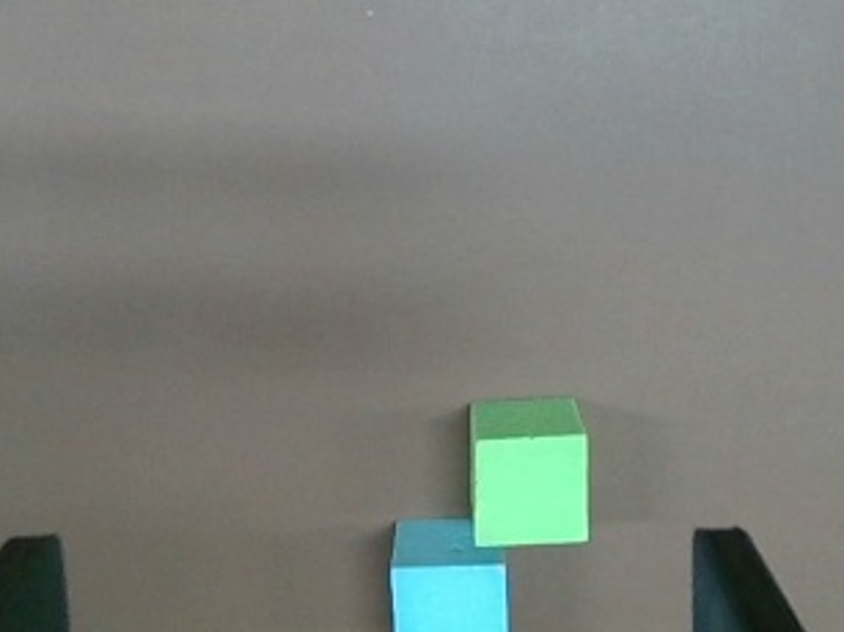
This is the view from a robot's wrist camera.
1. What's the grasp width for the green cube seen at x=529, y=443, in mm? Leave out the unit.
61
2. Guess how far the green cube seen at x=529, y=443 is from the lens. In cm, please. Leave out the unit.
55.7
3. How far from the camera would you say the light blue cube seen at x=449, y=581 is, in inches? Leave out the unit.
22.3
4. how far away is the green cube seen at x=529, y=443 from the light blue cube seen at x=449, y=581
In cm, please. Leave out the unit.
8.7
